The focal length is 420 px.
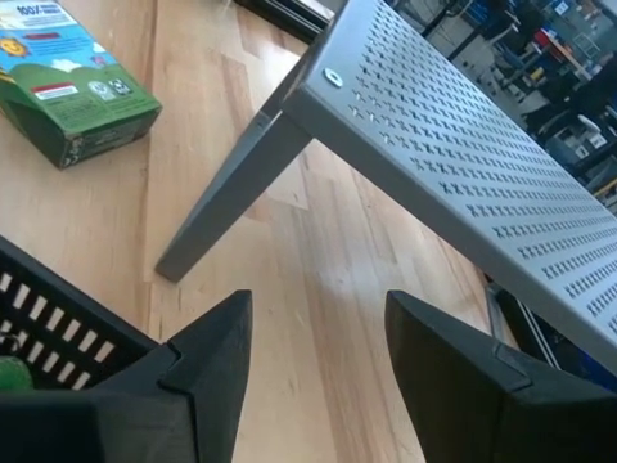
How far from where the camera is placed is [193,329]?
0.258 ft

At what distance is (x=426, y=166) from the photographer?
0.172 metres

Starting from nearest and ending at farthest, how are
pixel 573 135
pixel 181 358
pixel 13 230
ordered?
1. pixel 181 358
2. pixel 13 230
3. pixel 573 135

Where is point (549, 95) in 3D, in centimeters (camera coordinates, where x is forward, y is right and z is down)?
(364.7, 205.3, -115.7)

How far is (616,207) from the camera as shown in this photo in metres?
2.566

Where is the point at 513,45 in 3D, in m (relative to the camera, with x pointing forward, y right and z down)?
(3.819, 1.835, -1.665)

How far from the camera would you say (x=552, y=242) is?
22.2cm

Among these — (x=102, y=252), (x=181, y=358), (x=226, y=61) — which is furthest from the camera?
(x=226, y=61)

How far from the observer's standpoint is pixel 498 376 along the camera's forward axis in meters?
0.064

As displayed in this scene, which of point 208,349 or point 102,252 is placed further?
point 102,252

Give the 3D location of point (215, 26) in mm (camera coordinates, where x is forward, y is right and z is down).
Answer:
(433, -98, -215)

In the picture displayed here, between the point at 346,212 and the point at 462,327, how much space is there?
0.300 m

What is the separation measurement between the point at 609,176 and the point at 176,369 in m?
3.257

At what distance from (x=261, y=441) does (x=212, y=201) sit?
0.404ft

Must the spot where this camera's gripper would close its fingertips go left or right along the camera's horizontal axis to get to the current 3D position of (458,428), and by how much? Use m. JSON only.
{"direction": "right", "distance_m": 0.021}

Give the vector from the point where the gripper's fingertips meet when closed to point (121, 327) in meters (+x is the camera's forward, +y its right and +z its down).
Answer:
(0.033, -0.070, 0.014)

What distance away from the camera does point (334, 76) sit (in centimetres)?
16.5

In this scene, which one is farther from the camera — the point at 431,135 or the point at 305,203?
the point at 305,203

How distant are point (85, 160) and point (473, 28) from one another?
4.281 meters

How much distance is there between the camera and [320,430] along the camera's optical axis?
0.233 m

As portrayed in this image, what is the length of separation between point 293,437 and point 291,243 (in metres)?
0.134

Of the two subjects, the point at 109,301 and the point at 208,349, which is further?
the point at 109,301

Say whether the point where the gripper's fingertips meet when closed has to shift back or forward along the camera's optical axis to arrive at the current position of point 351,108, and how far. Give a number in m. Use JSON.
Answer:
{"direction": "forward", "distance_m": 0.050}

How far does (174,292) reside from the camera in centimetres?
22.5

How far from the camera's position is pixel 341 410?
250 millimetres

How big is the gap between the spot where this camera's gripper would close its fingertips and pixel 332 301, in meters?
0.194

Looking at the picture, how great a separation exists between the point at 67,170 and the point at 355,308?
0.211 metres
